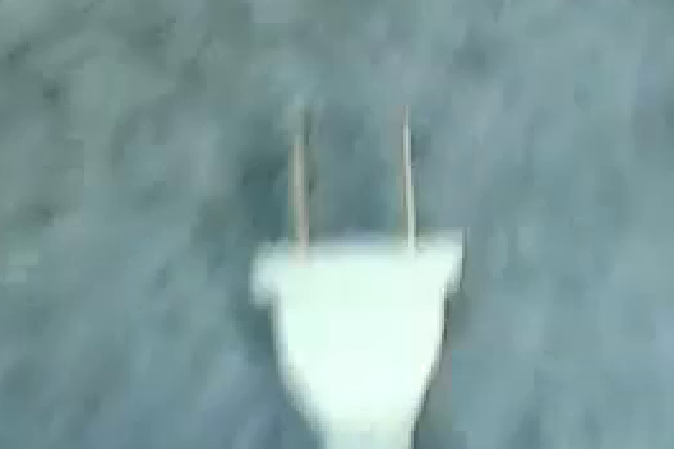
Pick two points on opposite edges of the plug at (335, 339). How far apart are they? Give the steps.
Real span ~ 2.1 cm
Edges: (275, 328), (437, 360)
Span in the image = sqrt((437 - 275)**2 + (360 - 328)**2) = 165 px
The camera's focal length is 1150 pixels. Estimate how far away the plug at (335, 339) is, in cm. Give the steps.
Distance = focal length * real span / span in the image = 1150 * 2.1 / 165 = 14.6 cm
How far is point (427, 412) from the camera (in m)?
0.150
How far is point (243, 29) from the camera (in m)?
0.150
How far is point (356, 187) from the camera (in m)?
0.149
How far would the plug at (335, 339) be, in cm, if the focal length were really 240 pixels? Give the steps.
Distance = focal length * real span / span in the image = 240 * 2.1 / 165 = 3.1 cm
